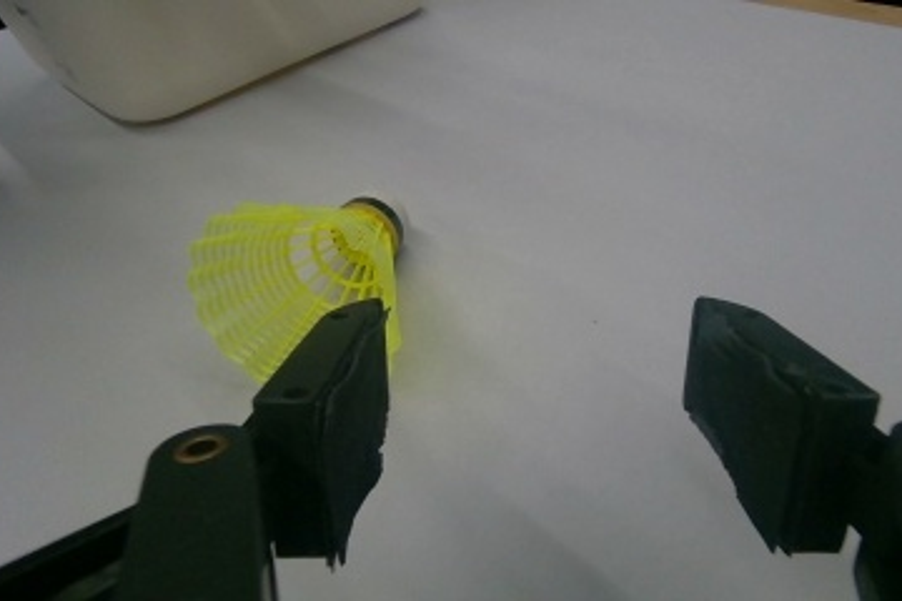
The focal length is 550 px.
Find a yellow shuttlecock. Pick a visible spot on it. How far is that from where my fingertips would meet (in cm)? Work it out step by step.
Where the fingertips would meet: at (535, 332), depth: about 11.2 cm
Yellow shuttlecock: at (289, 259), depth: about 18.3 cm
Ahead = object depth - fingertip depth = 18.3 - 11.2 = 7.1 cm
Right of the fingertips: about -7.7 cm
Down from the fingertips: about -2.0 cm
Distance = sqrt(ahead^2 + right^2 + down^2) = sqrt(7.1^2 + (-7.7)^2 + (-2.0)^2) = 10.7 cm
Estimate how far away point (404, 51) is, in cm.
36.2
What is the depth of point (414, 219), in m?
0.23
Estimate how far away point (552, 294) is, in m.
0.20
